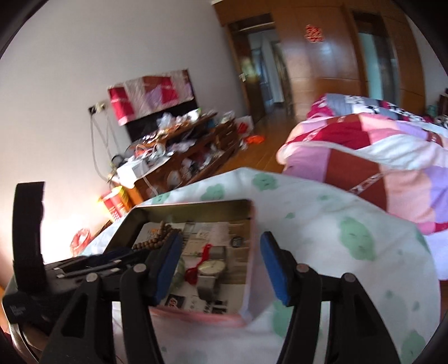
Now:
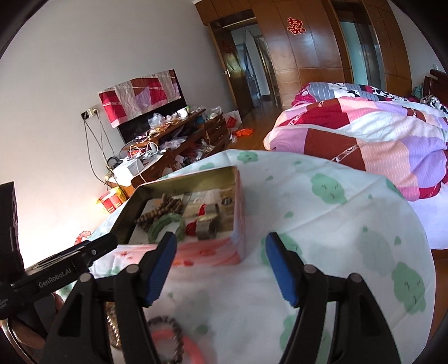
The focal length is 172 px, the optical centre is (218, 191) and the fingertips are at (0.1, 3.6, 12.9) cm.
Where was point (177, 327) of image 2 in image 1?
out of view
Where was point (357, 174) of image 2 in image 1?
[389, 221]
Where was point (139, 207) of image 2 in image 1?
[133, 231]
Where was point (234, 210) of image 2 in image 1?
[246, 261]
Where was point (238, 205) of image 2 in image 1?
[250, 253]
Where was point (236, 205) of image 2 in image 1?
[248, 253]
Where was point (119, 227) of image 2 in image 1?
[112, 251]
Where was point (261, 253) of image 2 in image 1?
[273, 318]
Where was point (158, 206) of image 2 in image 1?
[154, 237]
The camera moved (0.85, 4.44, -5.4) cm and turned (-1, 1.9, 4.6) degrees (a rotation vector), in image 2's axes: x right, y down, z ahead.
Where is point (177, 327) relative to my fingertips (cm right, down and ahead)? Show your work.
Same point in image 1: out of view, so can't triangulate
Depth by eye ≈ 12.7 cm
Right of the camera ≈ -4.1 cm
Down from the camera ≈ 13.6 cm
Offset = (right, down, depth) - fingertips = (-4.1, 13.6, 12.7) - (0.1, 3.6, 12.9) = (-4.2, 10.0, -0.2) cm
Is that point where the fingertips would close? no
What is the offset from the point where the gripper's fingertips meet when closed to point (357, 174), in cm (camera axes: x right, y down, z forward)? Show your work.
Same point in image 1: (389, 221)
Lens distortion: too large to triangulate
Depth by eye ≈ 20.2 cm
Right of the camera ≈ 21.7 cm
Down from the camera ≈ -2.6 cm
Offset = (right, down, depth) - fingertips = (21.7, -2.6, 20.2) - (0.1, 3.6, 12.9) = (21.6, -6.2, 7.3) cm
Is that point where the fingertips would close? no
